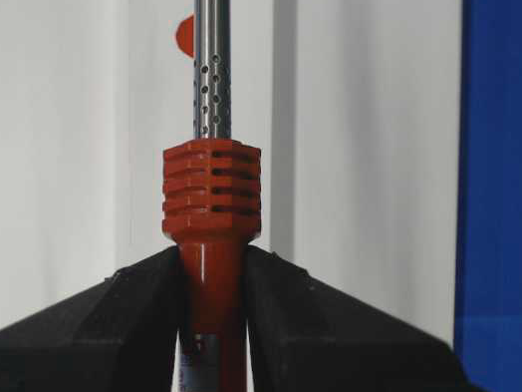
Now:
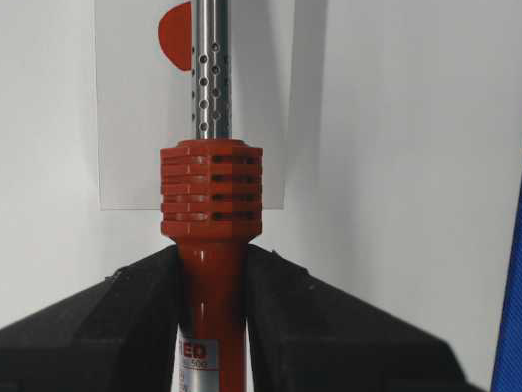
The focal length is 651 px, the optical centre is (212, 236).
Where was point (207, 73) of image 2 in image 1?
moved
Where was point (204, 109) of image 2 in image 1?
moved
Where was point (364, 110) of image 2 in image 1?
[351, 249]
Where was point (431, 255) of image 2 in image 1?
hidden
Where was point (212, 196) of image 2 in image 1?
moved
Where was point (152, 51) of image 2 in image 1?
hidden
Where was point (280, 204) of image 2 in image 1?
hidden
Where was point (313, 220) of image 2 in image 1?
hidden
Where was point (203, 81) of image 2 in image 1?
moved
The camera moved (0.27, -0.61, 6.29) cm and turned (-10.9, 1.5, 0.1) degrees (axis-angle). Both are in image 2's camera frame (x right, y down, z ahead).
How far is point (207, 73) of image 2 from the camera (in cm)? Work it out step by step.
Same point in image 1: it moved, so can't triangulate
Depth by eye ≈ 15.4 cm
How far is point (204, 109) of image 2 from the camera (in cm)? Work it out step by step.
Same point in image 1: it moved, so can't triangulate
Depth by eye ≈ 15.5 cm
